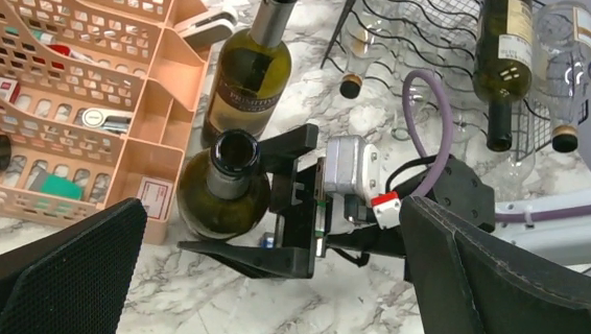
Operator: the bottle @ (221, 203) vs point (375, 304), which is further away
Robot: Point (375, 304) lies farther out.
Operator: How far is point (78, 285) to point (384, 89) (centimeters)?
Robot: The distance is about 67.5 centimetres.
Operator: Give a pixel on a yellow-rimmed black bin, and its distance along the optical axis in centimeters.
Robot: The camera can't see the yellow-rimmed black bin from here.
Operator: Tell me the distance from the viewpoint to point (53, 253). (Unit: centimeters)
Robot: I'd estimate 9.4 centimetres.
